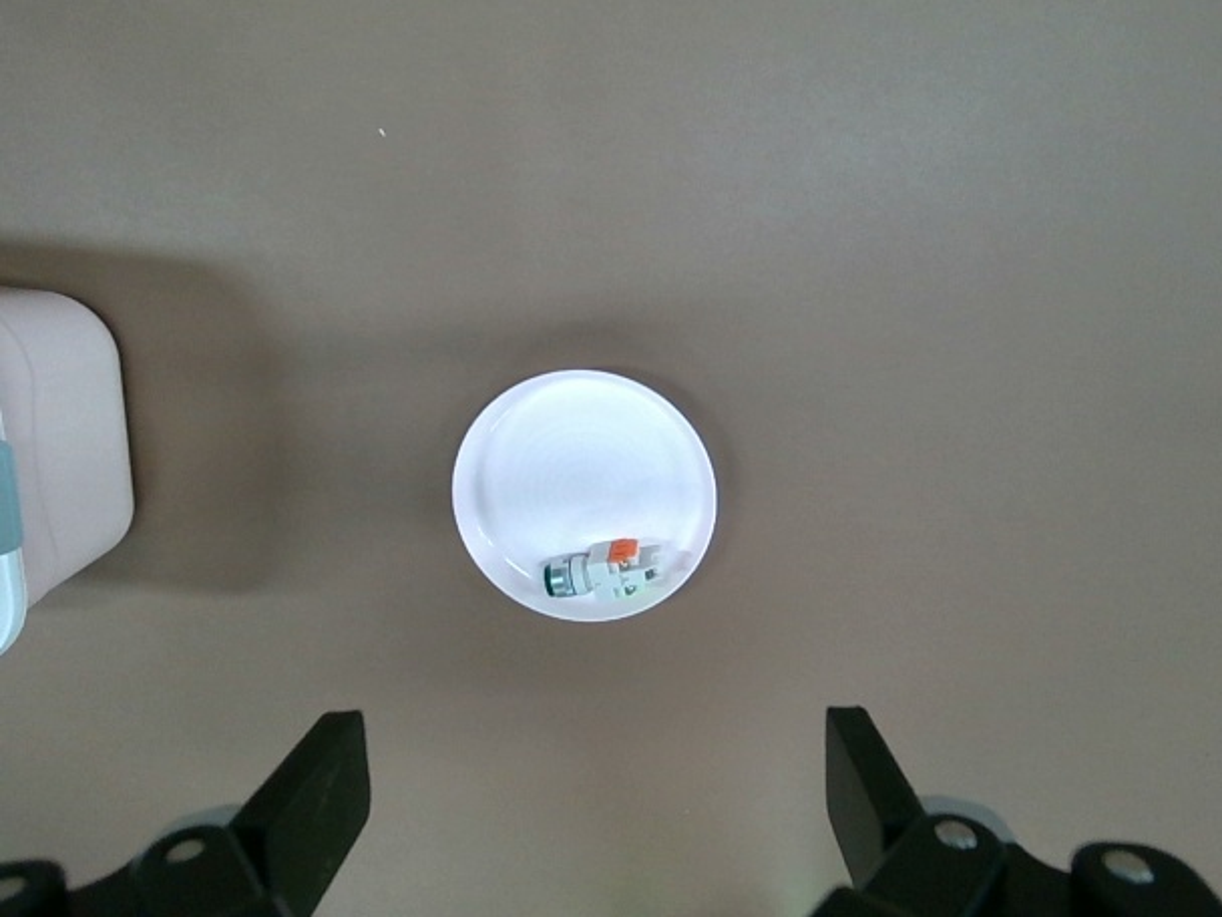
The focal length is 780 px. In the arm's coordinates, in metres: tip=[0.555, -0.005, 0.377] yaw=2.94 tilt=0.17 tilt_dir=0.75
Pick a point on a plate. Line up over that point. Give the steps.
Plate: at (577, 459)
Going straight down, the gripper lands at: (681, 385)
Gap right in the image ≈ -0.072 m
Gap up in the image ≈ -0.052 m
Image right, in the arm's axes = (cos(yaw), sin(yaw)) = (cos(2.94), sin(2.94)) = (-0.980, 0.200)
Image up, in the arm's axes = (-sin(yaw), cos(yaw)) = (-0.200, -0.980)
Move = gap right × image right + gap up × image up = -0.072 × (-0.980, 0.200) + (-0.052) × (-0.200, -0.980) = (0.081, 0.037) m
New position = tip + move = (0.555, -0.005) + (0.081, 0.037) = (0.636, 0.032) m
Distance to move = √(0.081² + 0.037²) = 0.089 m
Lined up before moving (within 0.02 m)? 0.089 ≥ 0.02, so no
